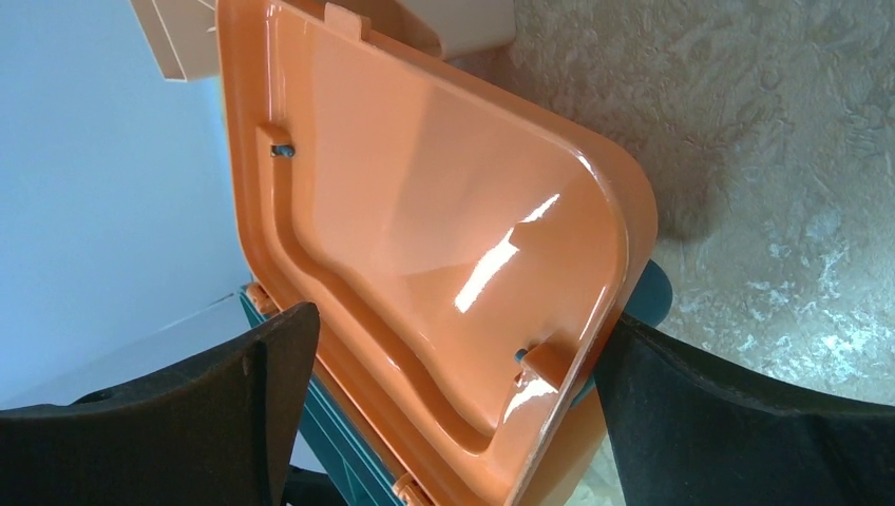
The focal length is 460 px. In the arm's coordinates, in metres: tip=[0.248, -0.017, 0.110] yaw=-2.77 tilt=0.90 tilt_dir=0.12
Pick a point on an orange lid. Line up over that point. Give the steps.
Orange lid: at (445, 215)
Going straight down, the gripper lands at: (494, 281)
Error right in the picture ~ -0.029 m
Error up in the picture ~ 0.011 m
Picture right, in the arm's axes = (cos(yaw), sin(yaw)) = (cos(-2.77), sin(-2.77)) = (-0.932, -0.363)
Picture up, in the arm's axes = (-sin(yaw), cos(yaw)) = (0.363, -0.932)
Move = error right * picture right + error up * picture up = -0.029 * (-0.932, -0.363) + 0.011 * (0.363, -0.932) = (0.031, 0.000) m
New position = tip + move = (0.248, -0.017) + (0.031, 0.000) = (0.279, -0.017) m
Distance to move = sqrt(0.031**2 + 0.000**2) = 0.031 m
Lined up to begin with (within 0.02 m)? 0.031 >= 0.02, so no
